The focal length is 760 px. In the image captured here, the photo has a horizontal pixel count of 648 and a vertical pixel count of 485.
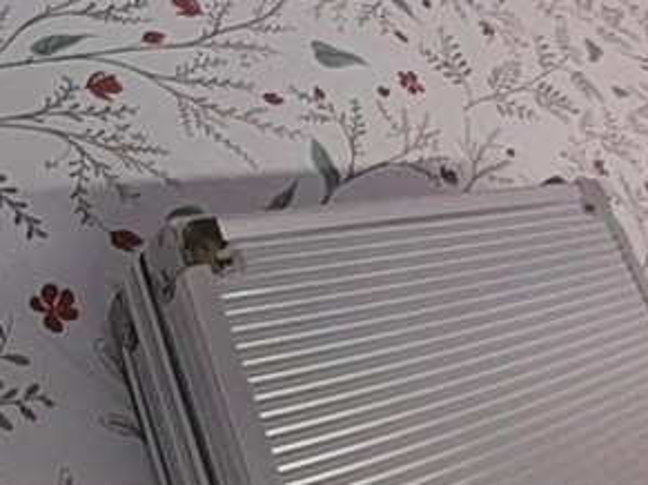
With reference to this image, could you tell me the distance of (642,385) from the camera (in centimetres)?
27.1

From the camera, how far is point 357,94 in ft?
1.24

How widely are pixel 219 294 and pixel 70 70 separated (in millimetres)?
149

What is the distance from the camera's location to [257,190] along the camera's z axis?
31.2 centimetres

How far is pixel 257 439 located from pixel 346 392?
0.03m

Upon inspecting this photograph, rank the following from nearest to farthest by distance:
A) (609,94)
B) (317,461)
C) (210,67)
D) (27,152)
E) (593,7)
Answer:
(317,461)
(27,152)
(210,67)
(609,94)
(593,7)

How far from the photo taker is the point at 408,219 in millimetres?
253

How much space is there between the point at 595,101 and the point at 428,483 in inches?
14.69

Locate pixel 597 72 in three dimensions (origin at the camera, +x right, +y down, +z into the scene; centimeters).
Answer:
(20.3, -12.2, 52.6)

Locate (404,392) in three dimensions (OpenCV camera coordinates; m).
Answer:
(0.024, 0.043, 0.216)

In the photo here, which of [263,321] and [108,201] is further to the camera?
[108,201]

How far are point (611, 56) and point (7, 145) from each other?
46.0 cm

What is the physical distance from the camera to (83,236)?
26.3 centimetres

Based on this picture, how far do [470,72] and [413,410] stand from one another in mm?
275

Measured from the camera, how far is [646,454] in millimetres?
254

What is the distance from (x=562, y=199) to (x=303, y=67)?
0.470ft

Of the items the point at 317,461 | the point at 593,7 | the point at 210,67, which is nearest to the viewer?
the point at 317,461

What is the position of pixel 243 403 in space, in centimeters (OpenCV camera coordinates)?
(-2.0, 4.1, 19.1)

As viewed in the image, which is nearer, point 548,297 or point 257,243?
point 257,243

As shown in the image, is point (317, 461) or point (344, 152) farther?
point (344, 152)

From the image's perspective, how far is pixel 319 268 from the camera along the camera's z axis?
8.85 inches

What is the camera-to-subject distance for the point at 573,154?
44.8 cm

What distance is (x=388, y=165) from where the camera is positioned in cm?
35.9
